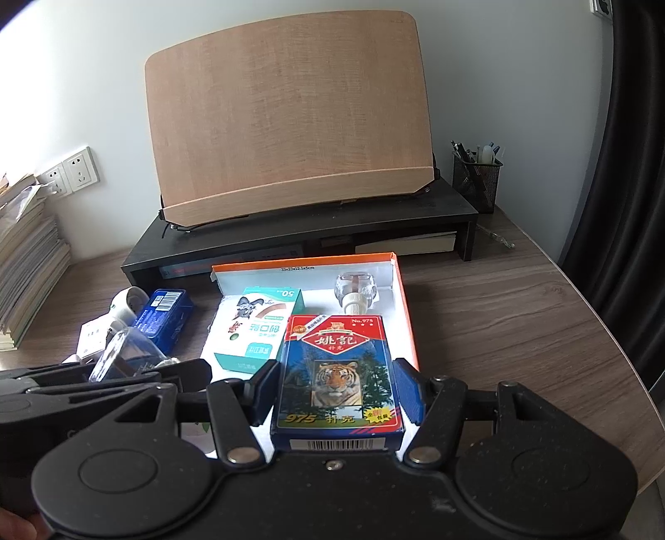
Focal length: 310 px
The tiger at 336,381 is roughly 2.0 cm across.
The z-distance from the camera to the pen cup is 48.1 cm.
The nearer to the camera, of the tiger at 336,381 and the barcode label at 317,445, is the barcode label.
